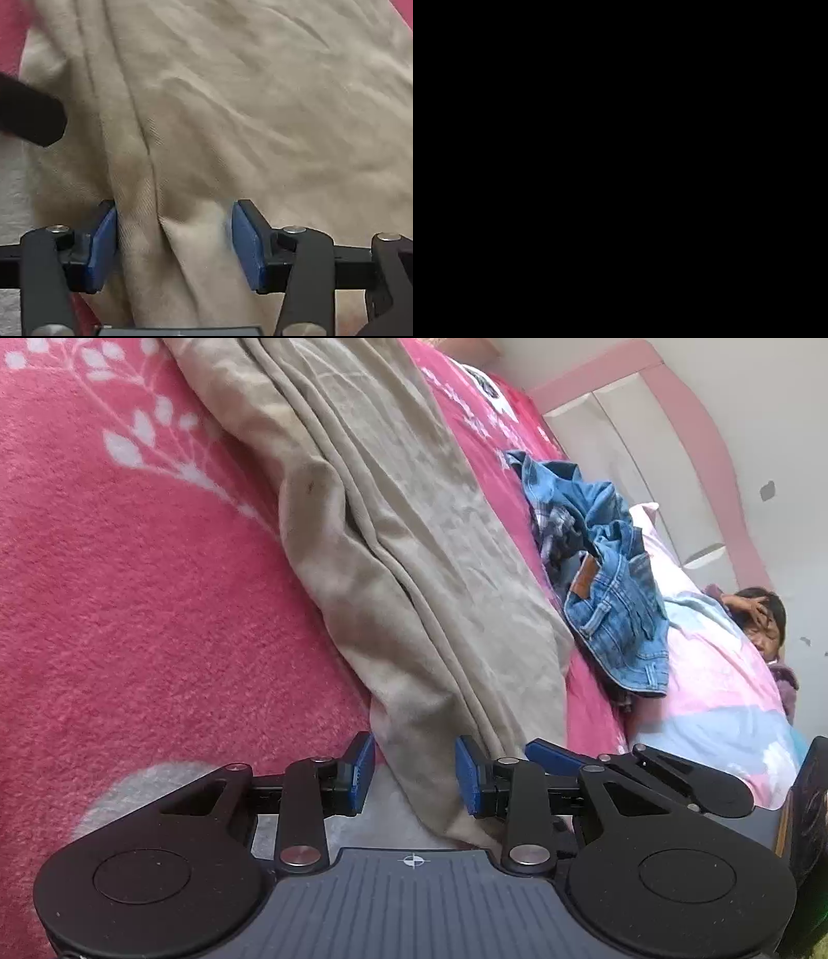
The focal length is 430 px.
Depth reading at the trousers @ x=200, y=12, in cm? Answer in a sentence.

It's 20.6 centimeters away.

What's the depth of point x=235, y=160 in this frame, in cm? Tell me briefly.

18.6 centimeters.

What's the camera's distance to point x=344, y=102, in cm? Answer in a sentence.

It's roughly 22.2 centimeters from the lens.

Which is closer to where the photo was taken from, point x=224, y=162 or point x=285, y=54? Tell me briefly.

Should be point x=224, y=162.

